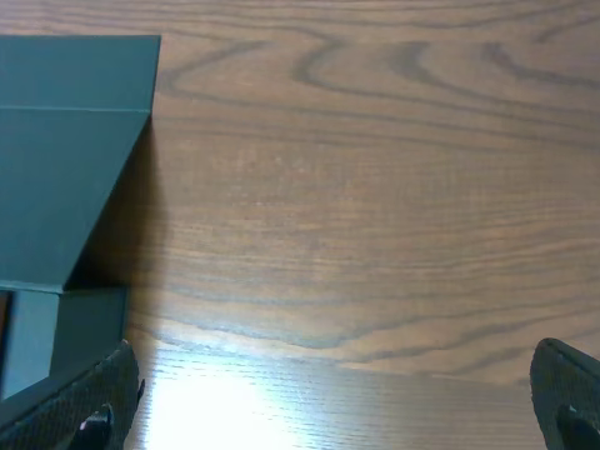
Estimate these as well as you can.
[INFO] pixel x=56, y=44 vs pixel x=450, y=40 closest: pixel x=450, y=40
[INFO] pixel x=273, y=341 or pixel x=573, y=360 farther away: pixel x=273, y=341
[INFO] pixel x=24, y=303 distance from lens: 31.9 centimeters
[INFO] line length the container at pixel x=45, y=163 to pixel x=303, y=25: 26.4 centimeters
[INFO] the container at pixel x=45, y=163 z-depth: 37.7 centimeters
